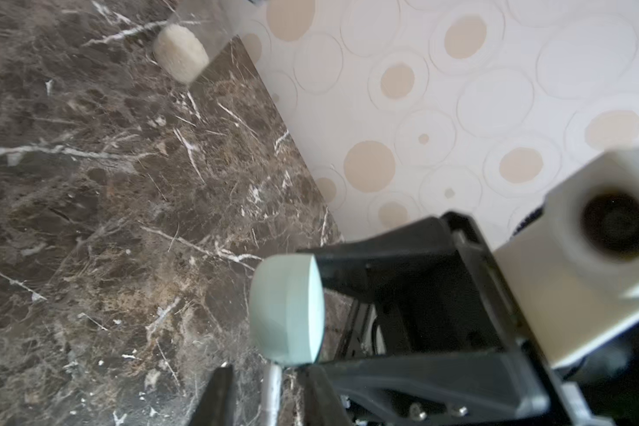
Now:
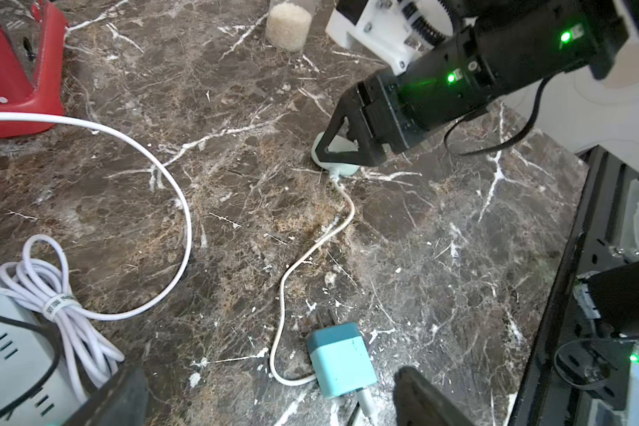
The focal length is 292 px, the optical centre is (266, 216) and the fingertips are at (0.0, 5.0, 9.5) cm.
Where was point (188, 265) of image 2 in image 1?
out of view
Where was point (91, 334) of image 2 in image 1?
out of view
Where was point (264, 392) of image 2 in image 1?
out of view
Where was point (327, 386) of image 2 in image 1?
out of view
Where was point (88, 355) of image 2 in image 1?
out of view
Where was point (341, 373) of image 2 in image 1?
out of view
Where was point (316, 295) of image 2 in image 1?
[129, 403]
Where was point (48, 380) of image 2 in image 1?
out of view
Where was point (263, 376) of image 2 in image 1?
out of view
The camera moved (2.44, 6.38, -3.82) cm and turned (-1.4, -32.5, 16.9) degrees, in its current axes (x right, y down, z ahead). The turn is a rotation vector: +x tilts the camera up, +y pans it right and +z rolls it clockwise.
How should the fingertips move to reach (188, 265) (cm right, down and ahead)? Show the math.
In image 1: out of view, so can't triangulate
Depth by eye ≈ 26.6 cm
Right of the camera ≈ -7.1 cm
Down from the camera ≈ 4.1 cm
Offset = (right, down, depth) − fingertips = (-7.1, 4.1, 26.6) − (0.0, 5.0, 9.5) = (-7.1, -0.9, 17.1) cm
Between the fingers? no
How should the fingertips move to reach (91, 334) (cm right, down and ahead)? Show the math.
In image 1: out of view, so can't triangulate
Depth by eye ≈ 18.5 cm
Right of the camera ≈ -11.1 cm
Down from the camera ≈ 7.0 cm
Offset = (right, down, depth) − fingertips = (-11.1, 7.0, 18.5) − (0.0, 5.0, 9.5) = (-11.1, 2.0, 9.0) cm
Between the fingers? no
